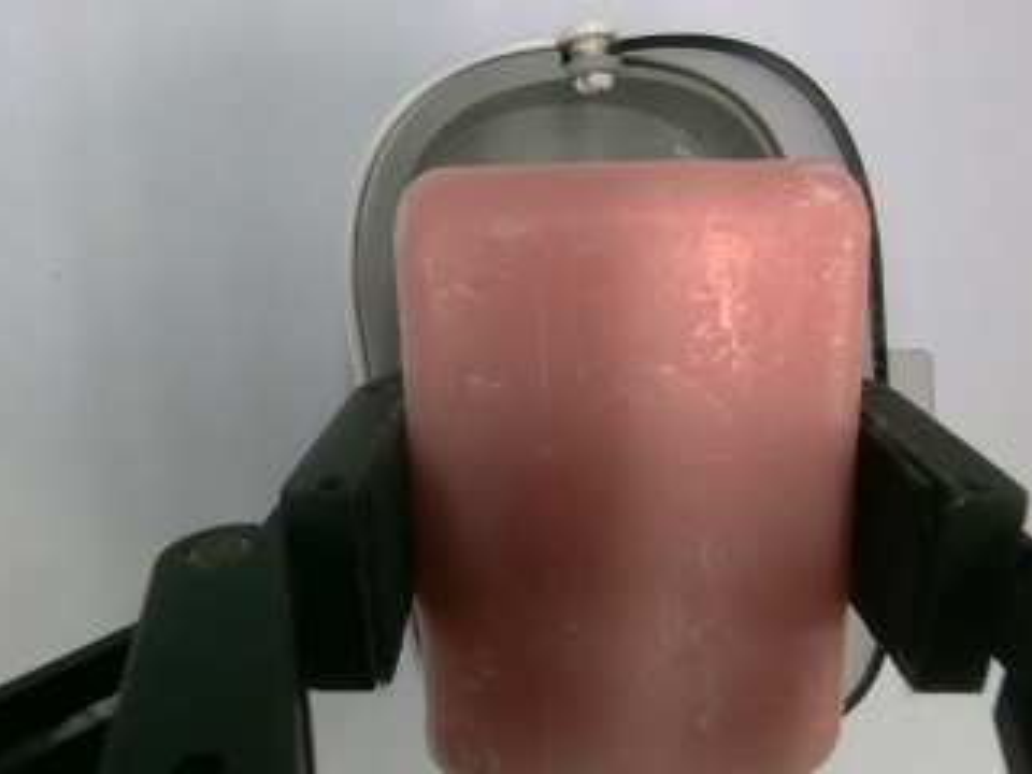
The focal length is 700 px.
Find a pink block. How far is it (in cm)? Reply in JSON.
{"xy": [633, 295], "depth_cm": 7.3}
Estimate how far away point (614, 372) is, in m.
0.075
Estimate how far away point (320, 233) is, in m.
0.160
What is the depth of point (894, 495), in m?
0.078
